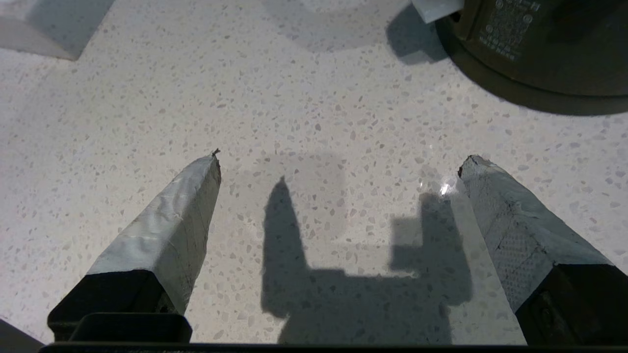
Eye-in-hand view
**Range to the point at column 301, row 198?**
0.176 m

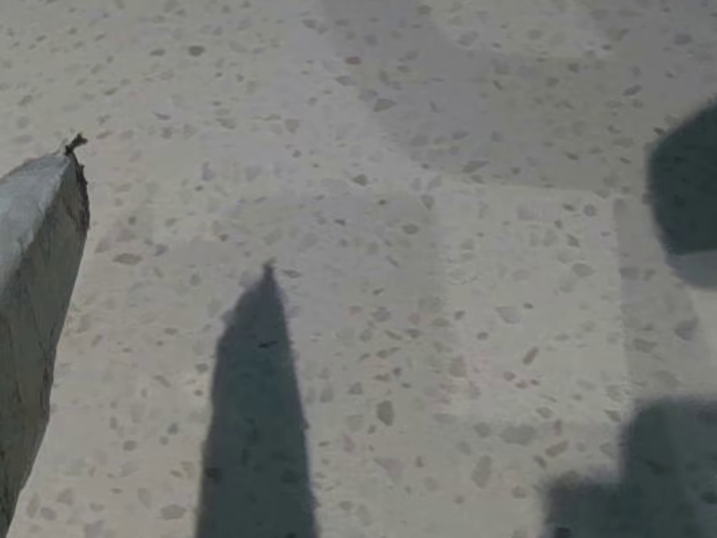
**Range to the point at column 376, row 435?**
0.170 m

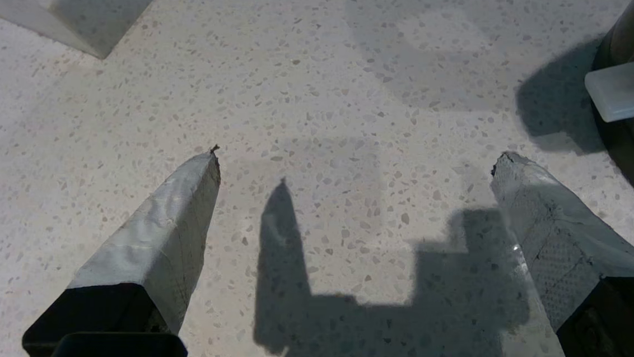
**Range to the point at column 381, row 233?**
0.154 m

